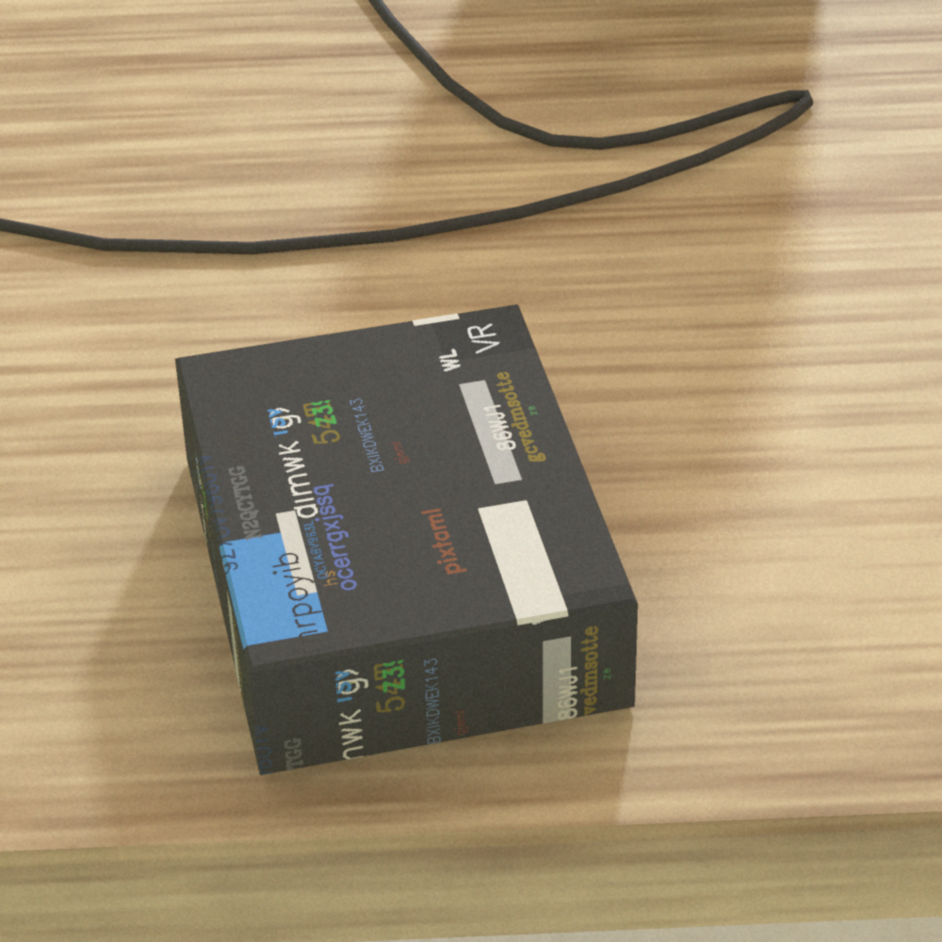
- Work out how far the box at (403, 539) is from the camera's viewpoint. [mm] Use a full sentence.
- The box at (403, 539) lies at roughly 511 mm from the camera.
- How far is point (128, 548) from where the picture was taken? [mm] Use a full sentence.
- The camera is separated from point (128, 548) by 553 mm.
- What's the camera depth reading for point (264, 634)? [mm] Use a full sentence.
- Looking through the camera, point (264, 634) is about 492 mm away.
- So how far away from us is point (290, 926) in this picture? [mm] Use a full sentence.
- In this image, the depth of point (290, 926) is roughly 507 mm.
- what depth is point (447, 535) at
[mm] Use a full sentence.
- From where the picture was taken, point (447, 535) is about 511 mm away.
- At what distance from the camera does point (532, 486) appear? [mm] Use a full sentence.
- Point (532, 486) has a depth from the camera of 521 mm.
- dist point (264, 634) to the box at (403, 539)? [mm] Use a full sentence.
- The direct distance between point (264, 634) and the box at (403, 539) works out to 36 mm.
